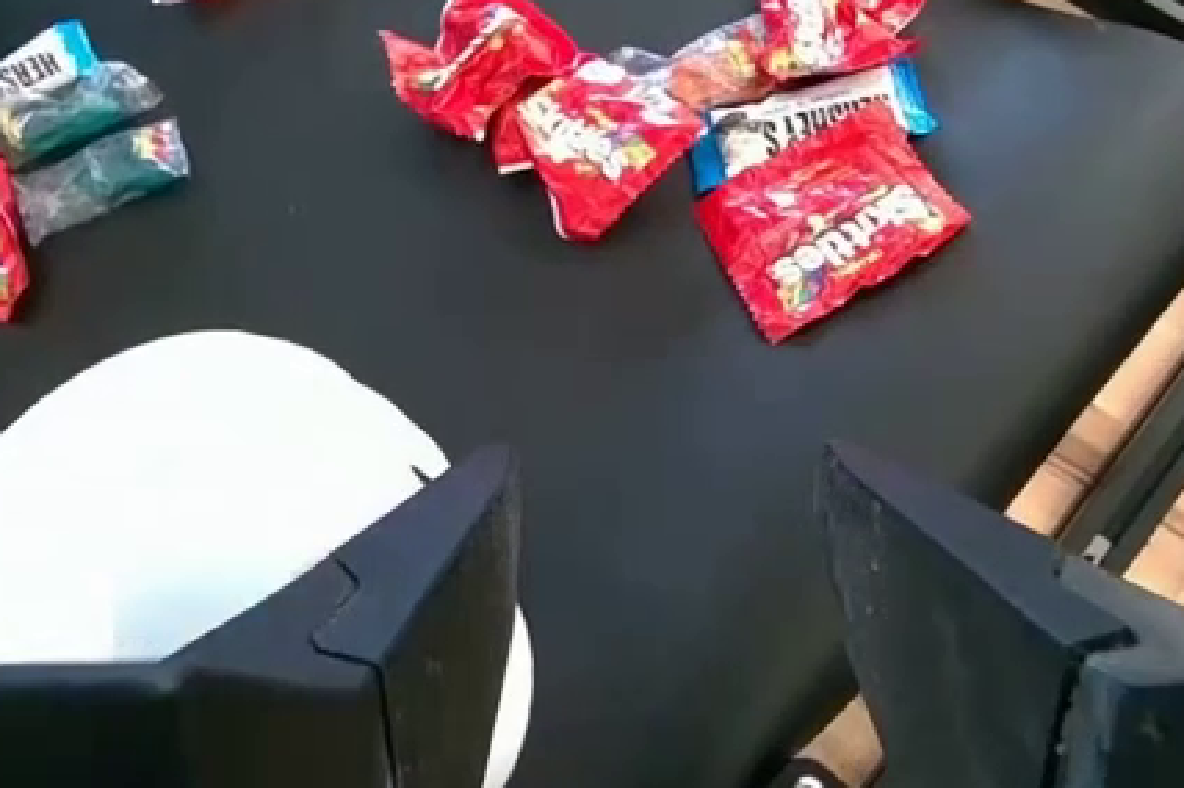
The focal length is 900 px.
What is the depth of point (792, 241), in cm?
32.7
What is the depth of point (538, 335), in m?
0.34
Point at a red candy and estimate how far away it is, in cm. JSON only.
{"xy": [839, 9], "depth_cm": 35.9}
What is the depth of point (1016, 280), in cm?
31.7
